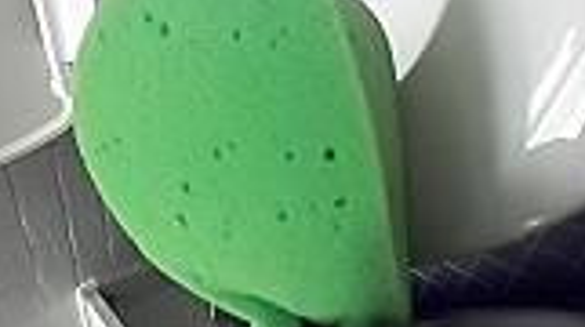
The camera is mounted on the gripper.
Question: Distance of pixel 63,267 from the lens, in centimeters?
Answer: 74.0 centimeters

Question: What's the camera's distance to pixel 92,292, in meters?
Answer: 0.781 meters

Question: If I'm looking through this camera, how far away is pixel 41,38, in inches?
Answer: 13.2 inches

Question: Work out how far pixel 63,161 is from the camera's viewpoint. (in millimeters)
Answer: 658 millimeters

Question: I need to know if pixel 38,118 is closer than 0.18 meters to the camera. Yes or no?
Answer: no

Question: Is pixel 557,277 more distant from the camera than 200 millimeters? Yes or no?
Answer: yes

